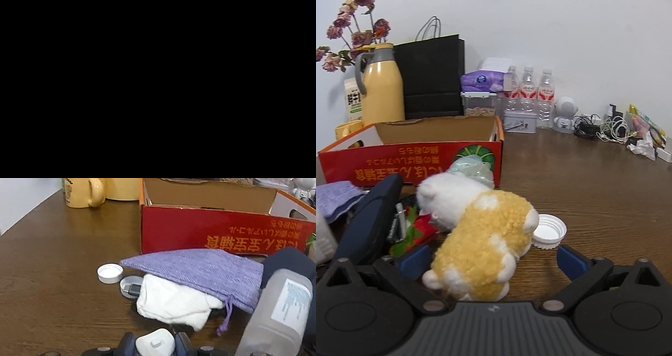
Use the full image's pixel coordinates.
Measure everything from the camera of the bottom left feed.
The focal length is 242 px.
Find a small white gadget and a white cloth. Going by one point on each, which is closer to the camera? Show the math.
Small white gadget: at (155, 348), depth ≈ 13.3 cm
White cloth: at (173, 302), depth ≈ 20.0 cm
Comparison: 13.3 < 20.0
Closer to the camera: small white gadget
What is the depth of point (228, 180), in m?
0.635
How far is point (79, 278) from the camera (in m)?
0.281
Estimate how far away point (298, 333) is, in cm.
13.3
